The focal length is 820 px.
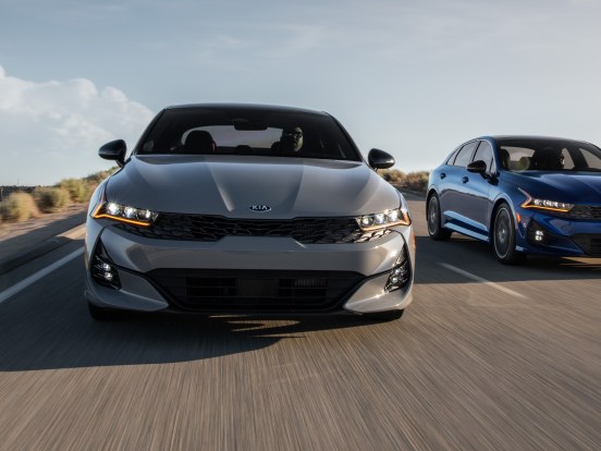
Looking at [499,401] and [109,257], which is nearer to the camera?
[499,401]

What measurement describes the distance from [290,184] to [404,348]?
54.1 inches

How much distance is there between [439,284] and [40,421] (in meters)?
4.89

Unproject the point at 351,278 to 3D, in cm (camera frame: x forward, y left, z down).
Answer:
(530, -33, 34)

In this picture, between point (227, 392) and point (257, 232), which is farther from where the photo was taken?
point (257, 232)

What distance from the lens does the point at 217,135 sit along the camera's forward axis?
7504 mm

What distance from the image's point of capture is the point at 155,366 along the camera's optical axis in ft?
15.9

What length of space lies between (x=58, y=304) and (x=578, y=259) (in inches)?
269

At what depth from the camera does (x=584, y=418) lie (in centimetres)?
384

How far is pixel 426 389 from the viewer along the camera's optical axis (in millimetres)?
4355

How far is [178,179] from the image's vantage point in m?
5.77

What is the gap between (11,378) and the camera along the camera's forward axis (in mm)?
4663

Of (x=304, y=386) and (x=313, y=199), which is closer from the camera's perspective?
(x=304, y=386)

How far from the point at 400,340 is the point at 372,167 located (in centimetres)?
213

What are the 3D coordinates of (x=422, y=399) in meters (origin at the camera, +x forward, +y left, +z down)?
(4.17, -0.62, 0.89)

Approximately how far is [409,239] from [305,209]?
2.77 feet

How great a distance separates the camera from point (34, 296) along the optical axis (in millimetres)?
7286

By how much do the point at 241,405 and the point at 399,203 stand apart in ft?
7.58

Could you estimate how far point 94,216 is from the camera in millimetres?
5710

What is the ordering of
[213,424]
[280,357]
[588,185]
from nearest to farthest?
[213,424]
[280,357]
[588,185]

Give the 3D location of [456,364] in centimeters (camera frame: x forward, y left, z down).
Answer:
(488, -93, 83)

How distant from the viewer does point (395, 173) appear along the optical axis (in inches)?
2029

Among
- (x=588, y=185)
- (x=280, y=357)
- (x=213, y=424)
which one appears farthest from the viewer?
(x=588, y=185)
